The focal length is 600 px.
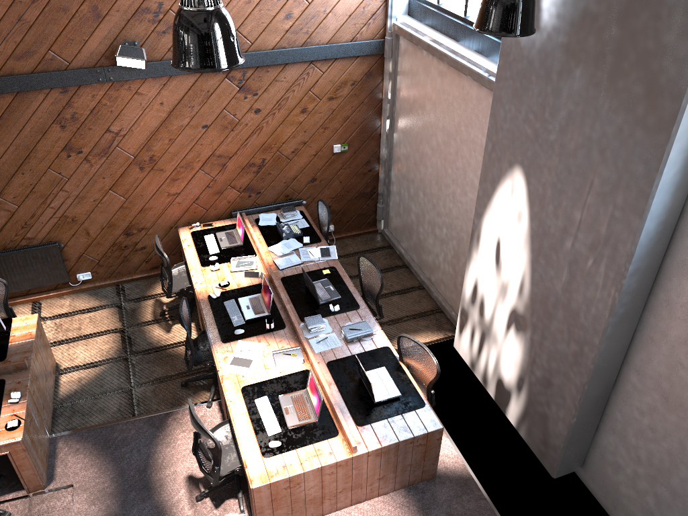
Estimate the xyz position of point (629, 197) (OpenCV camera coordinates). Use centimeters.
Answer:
(191, -40, 400)

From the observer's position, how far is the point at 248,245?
7.55m

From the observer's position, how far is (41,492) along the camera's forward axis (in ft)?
18.0

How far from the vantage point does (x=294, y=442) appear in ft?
16.7

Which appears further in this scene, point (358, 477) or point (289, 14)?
point (289, 14)

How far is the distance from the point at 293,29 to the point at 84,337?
14.7 feet

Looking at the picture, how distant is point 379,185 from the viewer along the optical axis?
8.76 m

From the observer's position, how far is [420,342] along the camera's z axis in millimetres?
5650

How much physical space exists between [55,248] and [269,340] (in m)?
3.27

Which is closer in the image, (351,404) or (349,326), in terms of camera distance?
(351,404)

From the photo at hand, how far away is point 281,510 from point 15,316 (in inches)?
155

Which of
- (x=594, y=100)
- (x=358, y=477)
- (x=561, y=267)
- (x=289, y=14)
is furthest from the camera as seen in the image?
(x=289, y=14)

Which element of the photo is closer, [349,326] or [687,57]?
[687,57]

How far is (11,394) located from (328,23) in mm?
5292

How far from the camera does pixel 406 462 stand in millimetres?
5353

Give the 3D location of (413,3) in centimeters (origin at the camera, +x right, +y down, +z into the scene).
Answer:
(85, -311, 730)

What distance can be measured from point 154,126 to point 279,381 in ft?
11.6

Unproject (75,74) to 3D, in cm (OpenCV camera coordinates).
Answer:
(-292, -200, 648)

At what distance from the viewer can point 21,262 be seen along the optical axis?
24.2 feet

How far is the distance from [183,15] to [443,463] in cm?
455

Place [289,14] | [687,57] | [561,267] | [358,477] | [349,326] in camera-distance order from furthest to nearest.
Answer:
[289,14], [349,326], [358,477], [561,267], [687,57]

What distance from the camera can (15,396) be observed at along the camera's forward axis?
5.46 m

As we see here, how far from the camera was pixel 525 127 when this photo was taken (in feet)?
16.0
